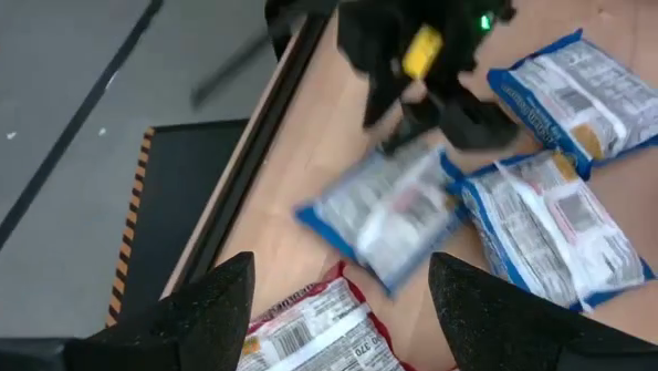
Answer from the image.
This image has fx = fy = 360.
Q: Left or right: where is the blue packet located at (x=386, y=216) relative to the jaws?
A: right
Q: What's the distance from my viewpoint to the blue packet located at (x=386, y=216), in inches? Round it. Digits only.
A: 13
